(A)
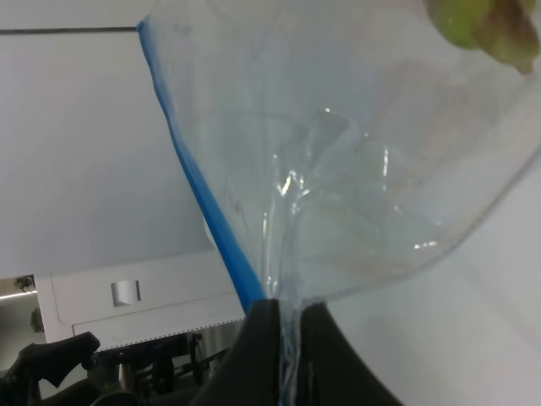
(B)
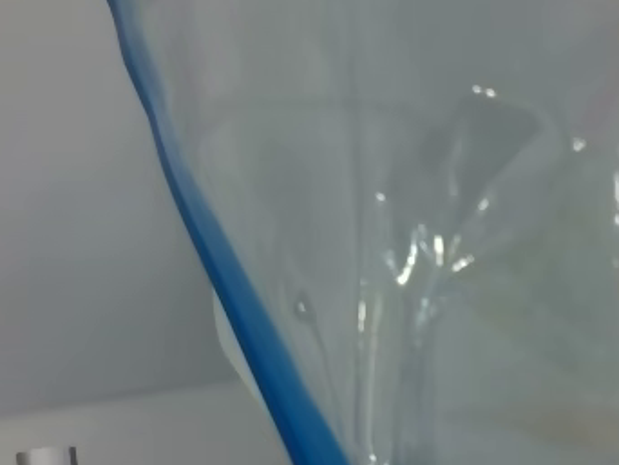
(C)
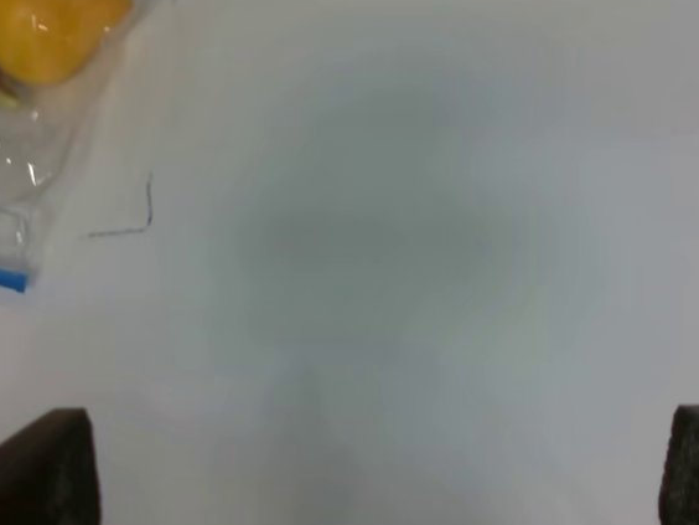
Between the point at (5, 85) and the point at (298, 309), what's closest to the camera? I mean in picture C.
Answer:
the point at (298, 309)
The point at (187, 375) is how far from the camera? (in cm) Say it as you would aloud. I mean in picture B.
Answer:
one hundred centimetres
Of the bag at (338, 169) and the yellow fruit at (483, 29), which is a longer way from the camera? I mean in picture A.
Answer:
the bag
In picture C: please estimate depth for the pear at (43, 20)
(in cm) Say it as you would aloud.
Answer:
forty-four centimetres
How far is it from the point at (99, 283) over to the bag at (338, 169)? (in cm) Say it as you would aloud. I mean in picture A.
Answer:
one hundred thirty-one centimetres
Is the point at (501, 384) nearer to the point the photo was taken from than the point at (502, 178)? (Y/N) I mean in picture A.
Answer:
Y
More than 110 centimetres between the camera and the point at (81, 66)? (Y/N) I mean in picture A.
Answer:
N
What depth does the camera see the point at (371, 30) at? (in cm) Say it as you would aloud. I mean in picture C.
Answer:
forty-nine centimetres
